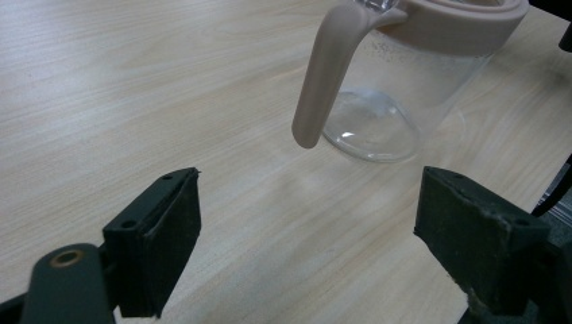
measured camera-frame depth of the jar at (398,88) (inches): 5.6
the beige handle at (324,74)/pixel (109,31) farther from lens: pixel (109,31)
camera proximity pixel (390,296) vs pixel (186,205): pixel (186,205)
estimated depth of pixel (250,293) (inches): 5.0
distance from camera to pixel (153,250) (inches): 2.6
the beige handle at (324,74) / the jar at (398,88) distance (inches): 1.7
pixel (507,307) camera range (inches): 2.6
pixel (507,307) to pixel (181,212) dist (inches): 3.3
